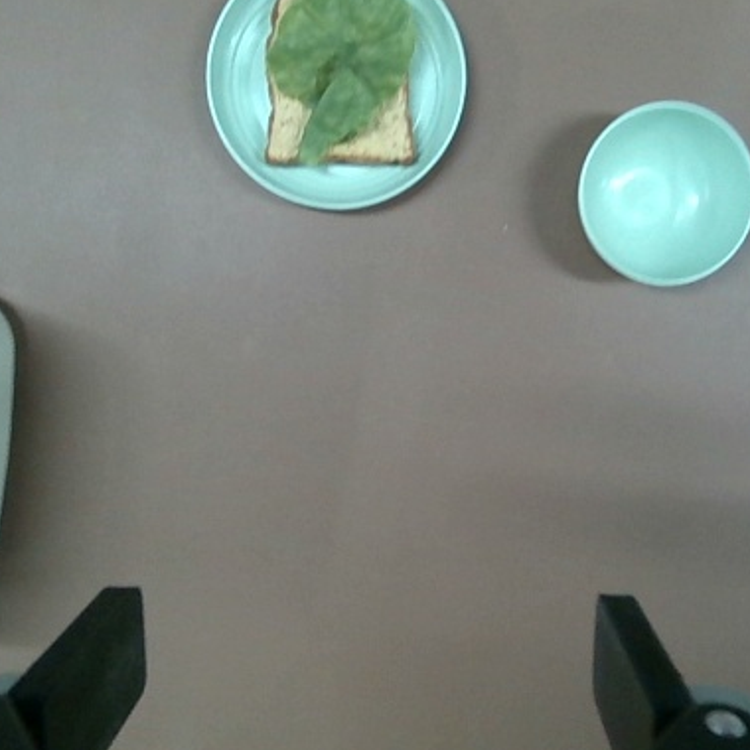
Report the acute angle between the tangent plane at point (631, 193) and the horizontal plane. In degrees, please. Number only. 4
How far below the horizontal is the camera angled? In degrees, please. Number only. 83
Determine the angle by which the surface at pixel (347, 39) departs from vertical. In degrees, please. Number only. 86
